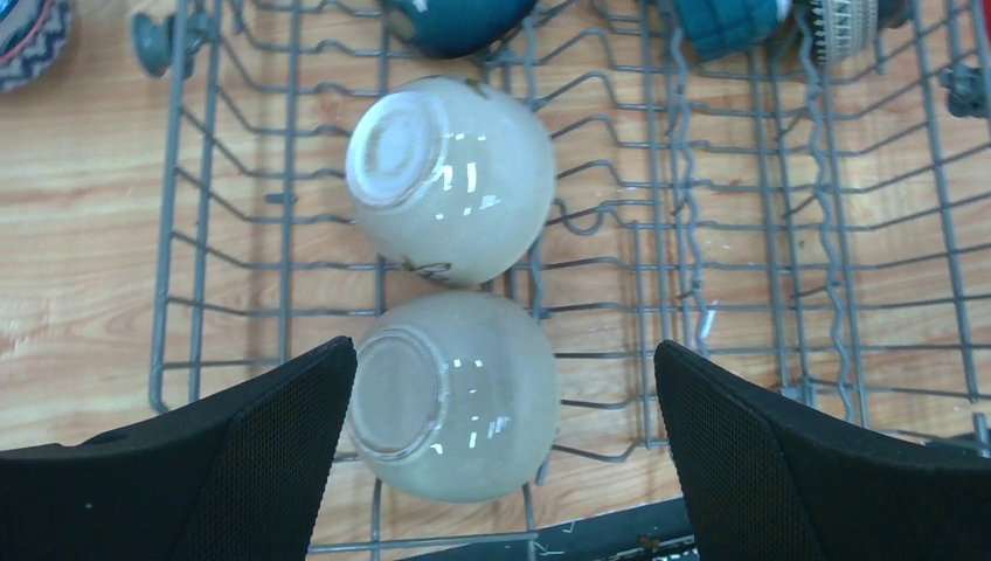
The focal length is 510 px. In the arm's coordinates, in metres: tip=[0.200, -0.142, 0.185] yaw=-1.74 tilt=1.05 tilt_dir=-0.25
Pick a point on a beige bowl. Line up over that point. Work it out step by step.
Beige bowl: at (456, 406)
Going straight down, the gripper lands at: (476, 356)
Offset right in the image: about -0.008 m
Offset up in the image: about -0.022 m
Image right, in the arm's axes = (cos(yaw), sin(yaw)) = (cos(-1.74), sin(-1.74)) = (-0.168, -0.986)
Image up, in the arm's axes = (-sin(yaw), cos(yaw)) = (0.986, -0.168)
Move = offset right * image right + offset up * image up = -0.008 * (-0.168, -0.986) + (-0.022) * (0.986, -0.168) = (-0.020, 0.012) m
New position = tip + move = (0.200, -0.142) + (-0.020, 0.012) = (0.180, -0.130) m
Distance to move = sqrt((-0.020)^2 + 0.012^2) = 0.023 m
Lined up before the move (within 0.02 m)? 0.023 >= 0.02, so no
